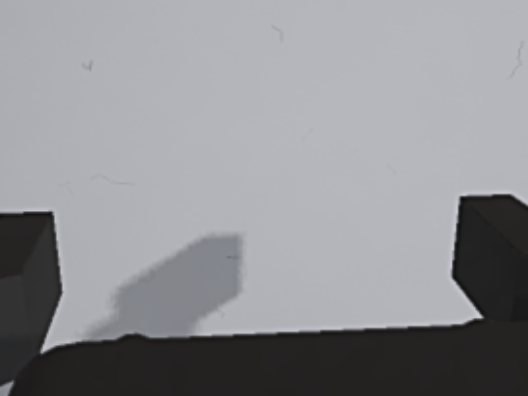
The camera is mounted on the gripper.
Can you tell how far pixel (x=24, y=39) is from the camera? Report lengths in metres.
about 0.135 m
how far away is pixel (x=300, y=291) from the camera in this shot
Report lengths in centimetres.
about 17.1 cm
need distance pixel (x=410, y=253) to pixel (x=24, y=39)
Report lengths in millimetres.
about 109 mm
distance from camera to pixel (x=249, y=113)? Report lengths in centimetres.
about 14.9 cm
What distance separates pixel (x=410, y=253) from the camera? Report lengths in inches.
about 6.7 in
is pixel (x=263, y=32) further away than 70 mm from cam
yes
